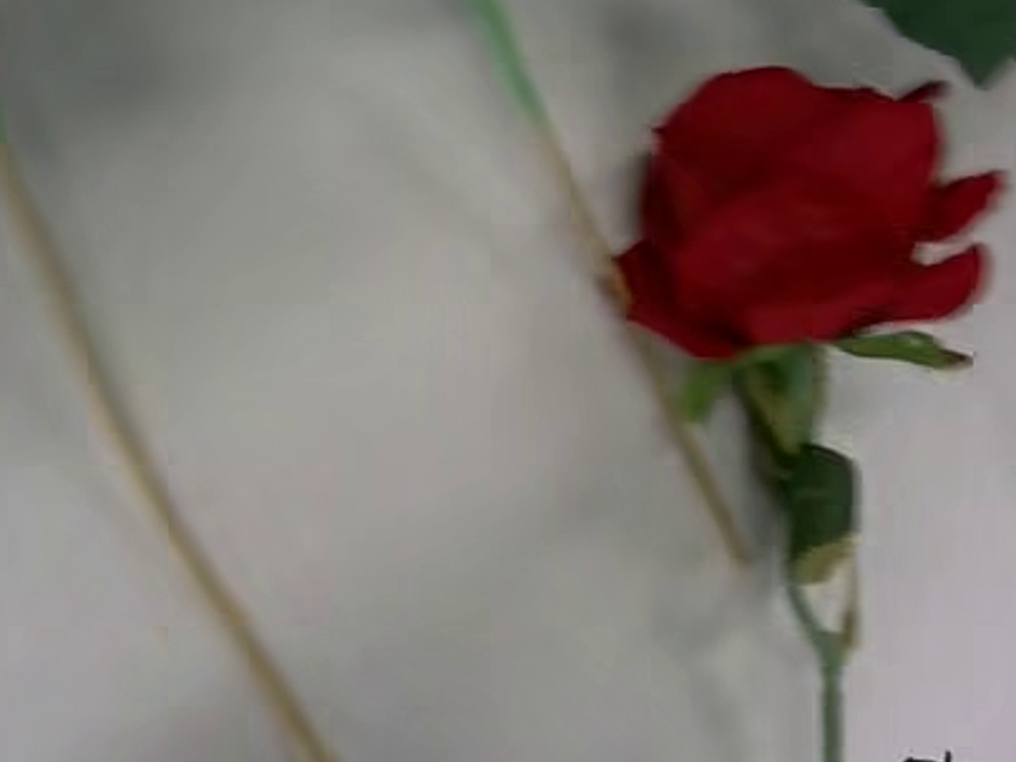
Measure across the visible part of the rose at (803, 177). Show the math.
Real size ≈ 6.2 cm
Endpoints: (785, 68), (831, 341)
Size in the image = √((831 − 785)² + (341 − 68)²) = 277 px
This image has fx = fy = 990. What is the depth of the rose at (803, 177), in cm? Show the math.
Depth = focal length × real size ÷ size in the image = 990 × 6.2 ÷ 277 = 22.2 cm
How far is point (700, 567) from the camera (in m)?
0.262
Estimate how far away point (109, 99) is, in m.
0.197
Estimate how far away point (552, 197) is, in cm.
24.8
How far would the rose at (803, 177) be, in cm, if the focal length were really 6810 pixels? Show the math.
Depth = focal length × real size ÷ size in the image = 6810 × 6.2 ÷ 277 = 152.4 cm
